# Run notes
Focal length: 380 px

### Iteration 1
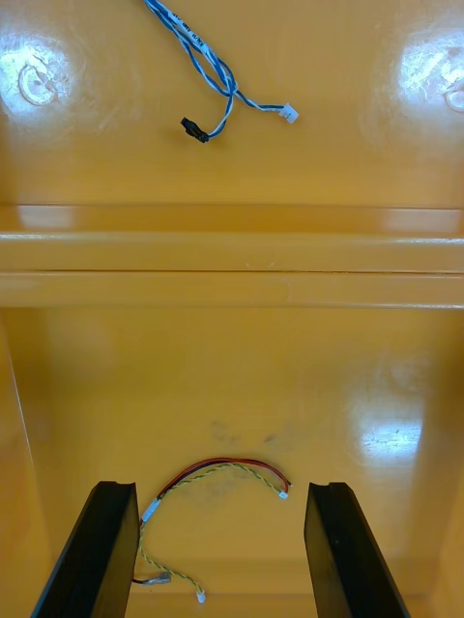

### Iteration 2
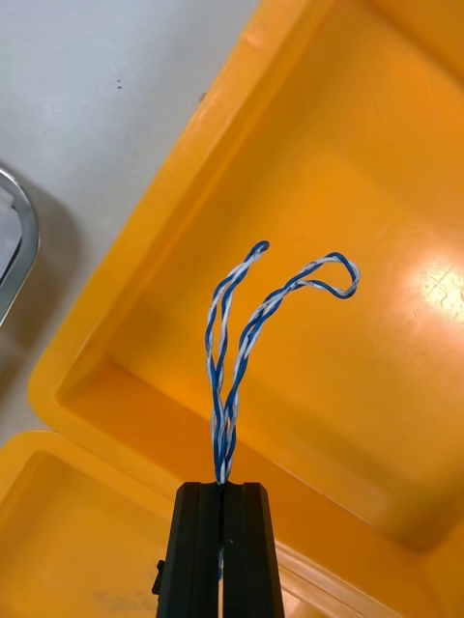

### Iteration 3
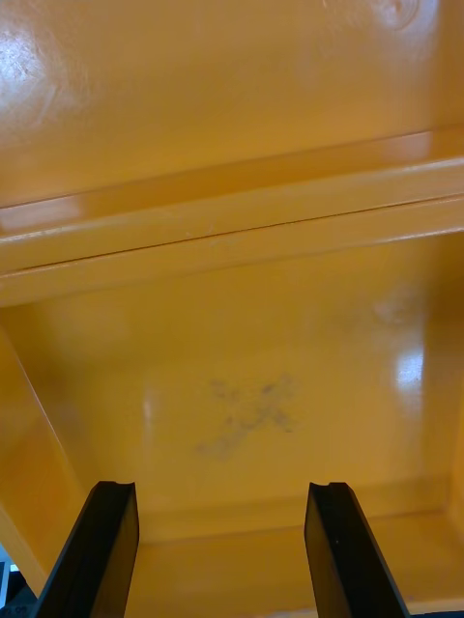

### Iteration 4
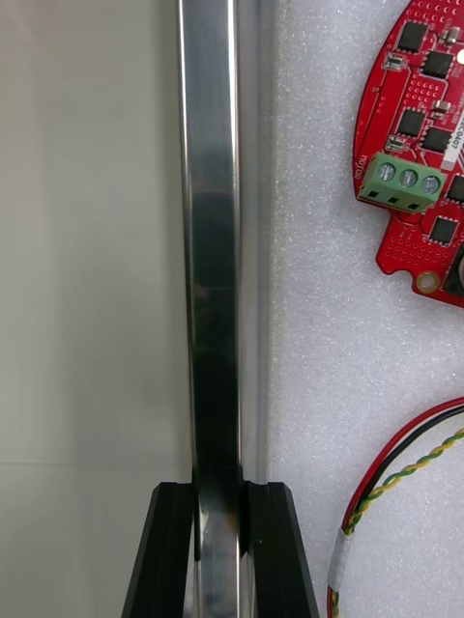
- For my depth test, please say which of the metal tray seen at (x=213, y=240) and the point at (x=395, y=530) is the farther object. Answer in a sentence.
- Between the metal tray seen at (x=213, y=240) and the point at (x=395, y=530), the more distant from the lens is the point at (x=395, y=530).
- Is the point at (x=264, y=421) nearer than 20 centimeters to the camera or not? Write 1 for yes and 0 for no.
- 1
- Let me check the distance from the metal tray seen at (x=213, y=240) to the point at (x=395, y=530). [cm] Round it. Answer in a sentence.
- The distance separating the metal tray seen at (x=213, y=240) and the point at (x=395, y=530) is roughly 11 centimeters.
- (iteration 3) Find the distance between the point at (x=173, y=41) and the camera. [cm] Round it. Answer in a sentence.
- By my estimate, the point at (x=173, y=41) is 18 centimeters from the camera.
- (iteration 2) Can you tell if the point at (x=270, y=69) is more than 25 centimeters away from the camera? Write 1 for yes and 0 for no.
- 0
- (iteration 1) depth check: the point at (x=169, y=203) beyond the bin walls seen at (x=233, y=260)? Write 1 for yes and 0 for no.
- 1
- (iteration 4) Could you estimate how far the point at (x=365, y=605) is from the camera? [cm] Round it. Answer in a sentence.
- In camera coordinates, the point at (x=365, y=605) has a depth of 13 centimeters.
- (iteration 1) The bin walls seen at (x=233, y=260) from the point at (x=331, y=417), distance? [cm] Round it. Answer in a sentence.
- Taking depth into account, the bin walls seen at (x=233, y=260) and the point at (x=331, y=417) are 15 centimeters apart.
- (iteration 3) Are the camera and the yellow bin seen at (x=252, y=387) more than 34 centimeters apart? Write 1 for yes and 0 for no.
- 0
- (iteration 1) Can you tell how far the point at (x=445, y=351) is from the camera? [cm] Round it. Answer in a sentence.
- The point at (x=445, y=351) sits 23 centimeters from the camera.
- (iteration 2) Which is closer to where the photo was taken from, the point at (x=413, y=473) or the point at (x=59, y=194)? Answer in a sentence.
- Of the point at (x=413, y=473) and the point at (x=59, y=194), the lower depth value goes to the point at (x=59, y=194).
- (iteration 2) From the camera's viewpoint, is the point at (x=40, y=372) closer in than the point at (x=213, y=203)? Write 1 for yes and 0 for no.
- 1
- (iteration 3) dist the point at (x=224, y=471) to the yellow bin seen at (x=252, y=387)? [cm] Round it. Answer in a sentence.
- A straight line from the point at (x=224, y=471) to the yellow bin seen at (x=252, y=387) would be 8 centimeters long.
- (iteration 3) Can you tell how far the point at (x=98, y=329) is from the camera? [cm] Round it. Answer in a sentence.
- The depth of the point at (x=98, y=329) is 24 centimeters.
